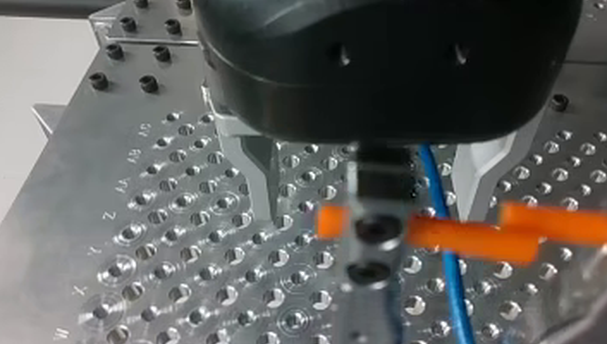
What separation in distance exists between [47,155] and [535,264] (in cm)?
25.0

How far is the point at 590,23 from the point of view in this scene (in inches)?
14.21

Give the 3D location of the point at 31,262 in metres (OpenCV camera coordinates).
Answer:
(-0.120, 0.040, 0.239)

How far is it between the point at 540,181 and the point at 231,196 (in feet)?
0.52

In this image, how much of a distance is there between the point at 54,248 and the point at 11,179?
97 mm

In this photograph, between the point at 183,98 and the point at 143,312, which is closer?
the point at 143,312

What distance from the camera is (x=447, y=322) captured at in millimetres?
214

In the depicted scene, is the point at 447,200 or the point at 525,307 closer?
the point at 525,307

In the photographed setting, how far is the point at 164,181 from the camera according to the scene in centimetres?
26.9

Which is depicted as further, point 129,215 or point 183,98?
point 183,98

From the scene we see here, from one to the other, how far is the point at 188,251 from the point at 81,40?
25.9cm

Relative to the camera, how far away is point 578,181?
0.26 meters

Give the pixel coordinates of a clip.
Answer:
(372, 243)

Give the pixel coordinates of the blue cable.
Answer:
(454,286)

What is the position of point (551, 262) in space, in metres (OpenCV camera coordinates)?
(0.112, 0.041, 0.231)

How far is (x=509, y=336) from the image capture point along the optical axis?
0.21 m

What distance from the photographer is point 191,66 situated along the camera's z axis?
1.093 ft

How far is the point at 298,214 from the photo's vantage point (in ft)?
0.83

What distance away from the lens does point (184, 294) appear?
22.6 centimetres
